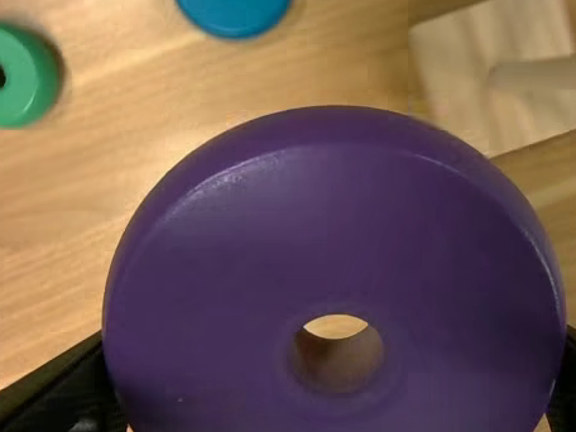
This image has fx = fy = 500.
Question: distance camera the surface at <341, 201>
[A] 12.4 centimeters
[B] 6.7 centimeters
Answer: [B]

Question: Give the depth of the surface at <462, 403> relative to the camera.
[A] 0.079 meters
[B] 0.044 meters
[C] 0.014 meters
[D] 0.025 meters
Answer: [A]

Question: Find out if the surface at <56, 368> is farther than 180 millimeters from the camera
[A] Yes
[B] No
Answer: [B]

